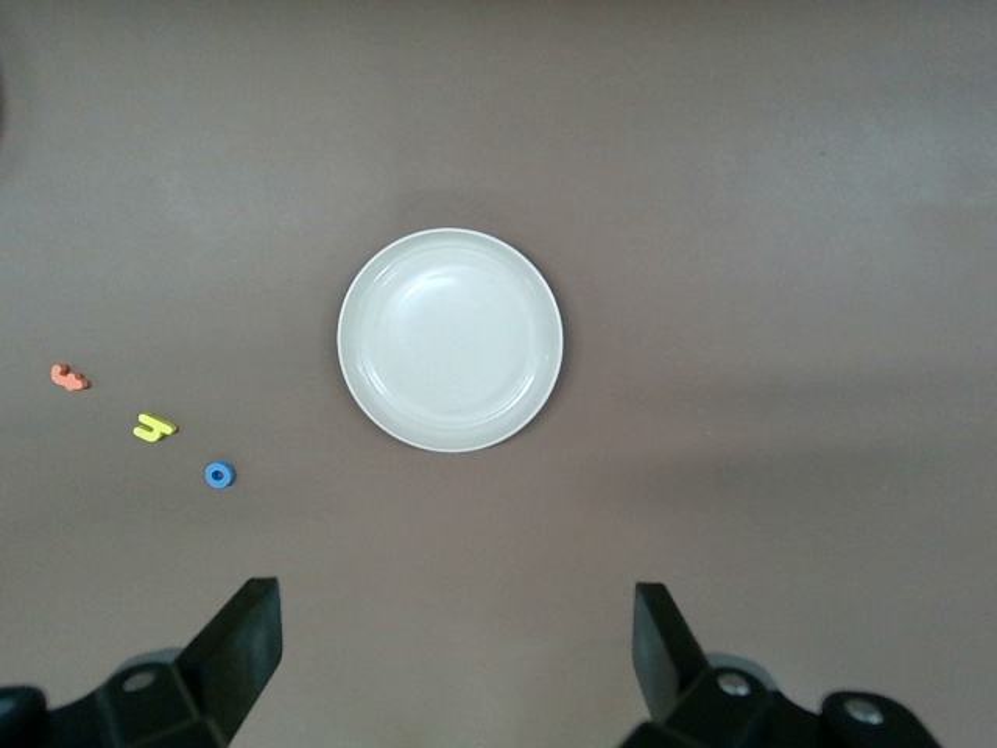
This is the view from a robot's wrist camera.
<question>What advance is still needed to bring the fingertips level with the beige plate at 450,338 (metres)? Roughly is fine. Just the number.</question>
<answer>0.40</answer>
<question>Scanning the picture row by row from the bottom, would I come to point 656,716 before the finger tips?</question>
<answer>yes</answer>
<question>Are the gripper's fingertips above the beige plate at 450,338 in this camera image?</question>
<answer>no</answer>
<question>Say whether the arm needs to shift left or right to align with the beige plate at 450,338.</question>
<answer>left</answer>
